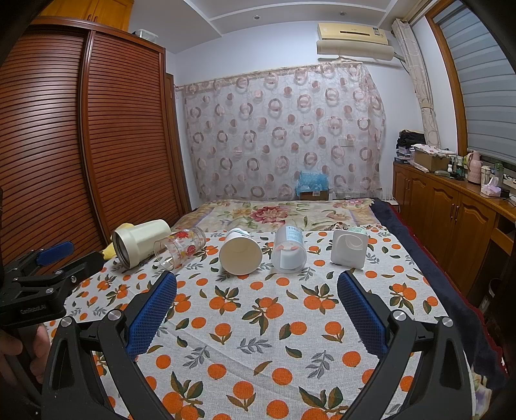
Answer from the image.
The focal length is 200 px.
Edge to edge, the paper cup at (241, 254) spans 70 millimeters.
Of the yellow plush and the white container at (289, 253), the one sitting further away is the yellow plush.
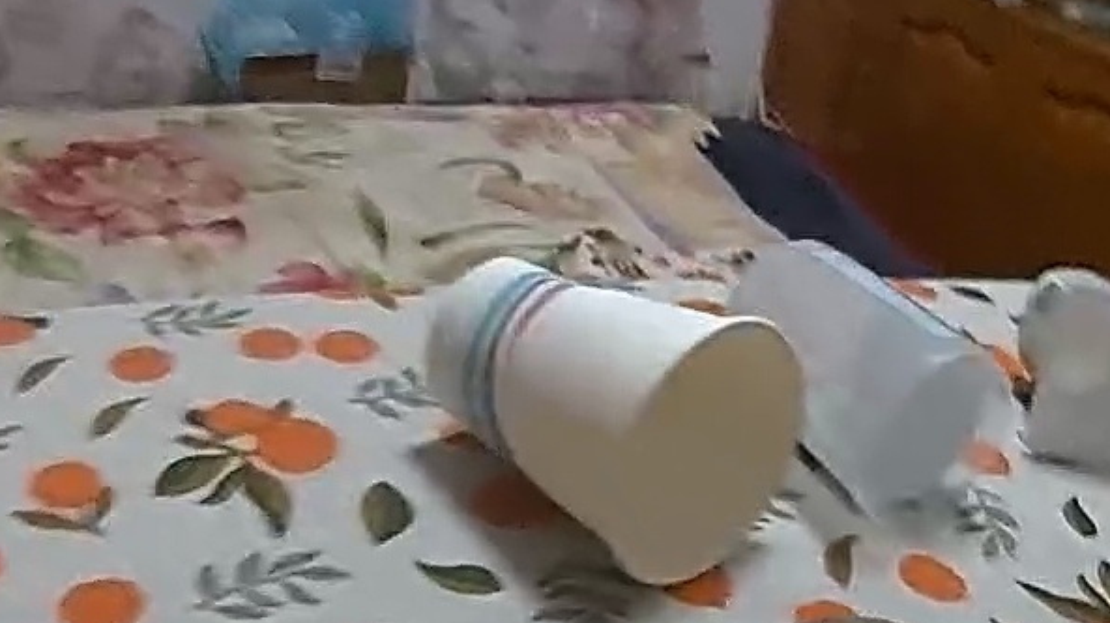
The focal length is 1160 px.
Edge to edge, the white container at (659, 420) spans 56 millimeters.
